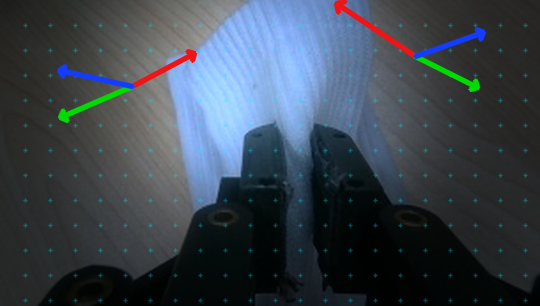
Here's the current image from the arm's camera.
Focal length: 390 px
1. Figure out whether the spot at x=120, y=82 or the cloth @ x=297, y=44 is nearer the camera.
The cloth @ x=297, y=44
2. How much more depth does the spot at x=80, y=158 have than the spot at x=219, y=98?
~2.1 cm
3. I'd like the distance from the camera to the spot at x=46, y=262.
~13.6 cm
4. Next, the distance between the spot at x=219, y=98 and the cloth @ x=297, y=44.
~3.5 cm
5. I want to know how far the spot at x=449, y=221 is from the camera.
~12.9 cm
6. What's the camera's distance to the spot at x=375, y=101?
~14.5 cm
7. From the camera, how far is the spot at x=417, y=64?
~14.9 cm
